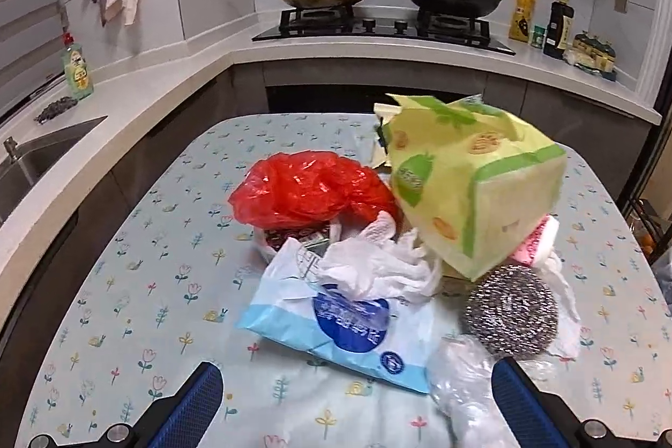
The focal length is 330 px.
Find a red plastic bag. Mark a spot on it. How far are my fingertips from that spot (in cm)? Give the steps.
Where the fingertips would meet: at (353, 351), depth: about 13.1 cm
Red plastic bag: at (300, 188), depth: about 23.6 cm
Ahead = object depth - fingertip depth = 23.6 - 13.1 = 10.5 cm
Right of the fingertips: about -3.9 cm
Down from the fingertips: about -9.1 cm
Distance = sqrt(ahead^2 + right^2 + down^2) = sqrt(10.5^2 + (-3.9)^2 + (-9.1)^2) = 14.4 cm
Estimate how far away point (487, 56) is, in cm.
66.3
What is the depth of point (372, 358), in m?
0.22
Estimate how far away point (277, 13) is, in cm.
104.8
